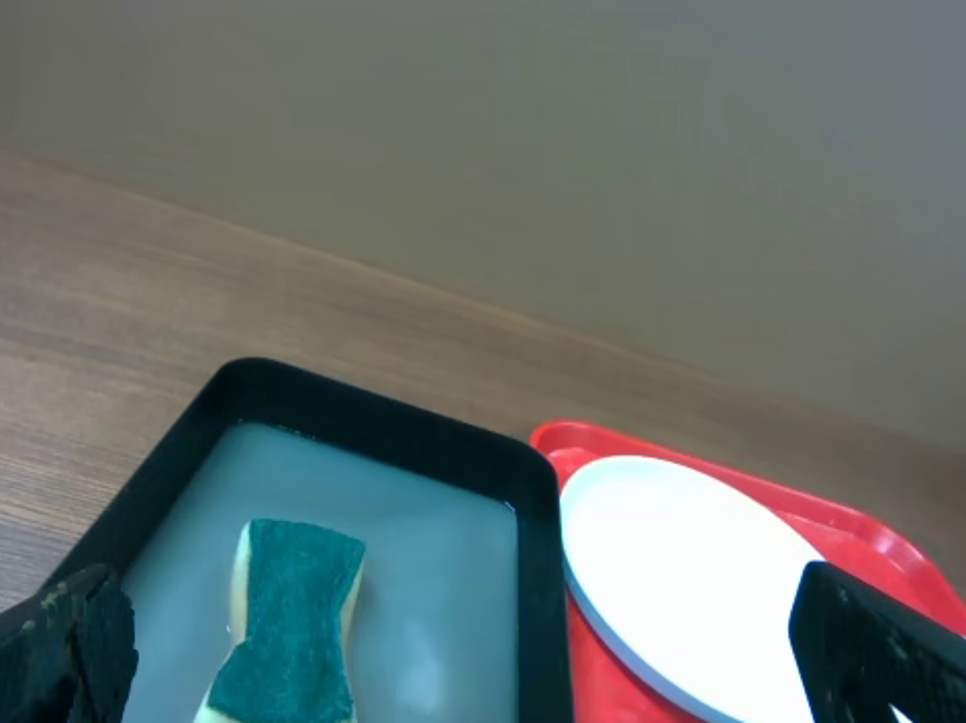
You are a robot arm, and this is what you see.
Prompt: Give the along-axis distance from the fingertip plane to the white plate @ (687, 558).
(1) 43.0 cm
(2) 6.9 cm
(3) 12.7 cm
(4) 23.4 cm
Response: (4)

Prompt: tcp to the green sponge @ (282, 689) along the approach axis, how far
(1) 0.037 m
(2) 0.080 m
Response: (2)

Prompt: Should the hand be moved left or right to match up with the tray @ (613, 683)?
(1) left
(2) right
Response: (2)

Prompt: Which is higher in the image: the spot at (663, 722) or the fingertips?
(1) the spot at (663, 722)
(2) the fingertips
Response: (2)

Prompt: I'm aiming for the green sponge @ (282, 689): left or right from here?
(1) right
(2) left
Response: (2)

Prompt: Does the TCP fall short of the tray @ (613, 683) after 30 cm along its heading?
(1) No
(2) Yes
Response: (1)

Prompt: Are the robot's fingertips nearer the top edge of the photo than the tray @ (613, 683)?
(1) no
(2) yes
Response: (2)

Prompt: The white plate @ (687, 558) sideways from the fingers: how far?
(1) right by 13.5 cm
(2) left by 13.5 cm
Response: (1)

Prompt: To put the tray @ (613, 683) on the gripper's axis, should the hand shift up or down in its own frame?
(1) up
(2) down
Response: (2)

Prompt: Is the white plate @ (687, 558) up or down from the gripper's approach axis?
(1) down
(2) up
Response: (1)

